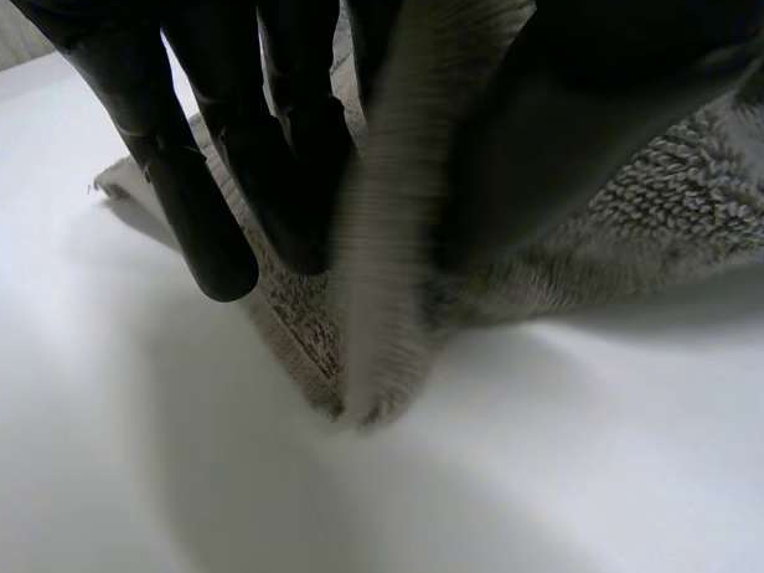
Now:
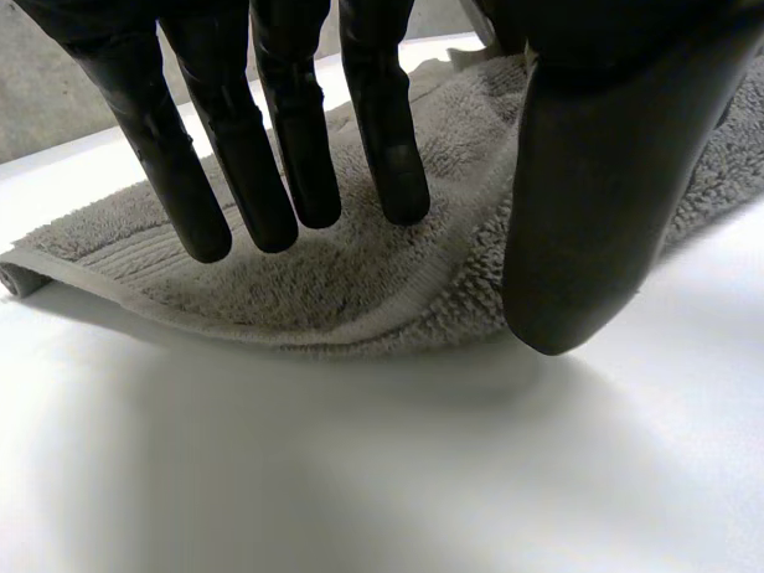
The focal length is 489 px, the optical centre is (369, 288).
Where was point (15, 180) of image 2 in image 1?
[58, 81]
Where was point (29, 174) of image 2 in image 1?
[71, 74]
